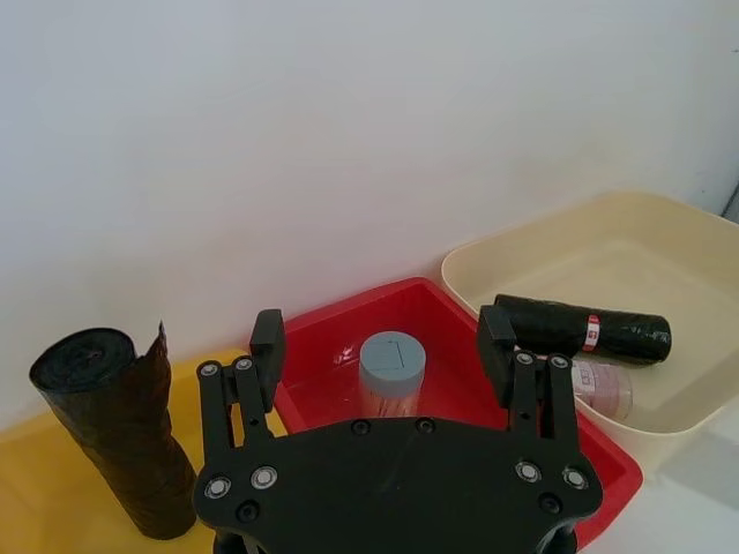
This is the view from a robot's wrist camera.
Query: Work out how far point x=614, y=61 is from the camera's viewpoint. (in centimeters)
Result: 46.1 cm.
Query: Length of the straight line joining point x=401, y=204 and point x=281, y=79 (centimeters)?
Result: 15.8 cm.
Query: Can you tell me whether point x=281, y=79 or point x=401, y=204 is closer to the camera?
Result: Point x=281, y=79.
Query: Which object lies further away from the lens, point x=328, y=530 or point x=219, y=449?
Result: Point x=219, y=449.
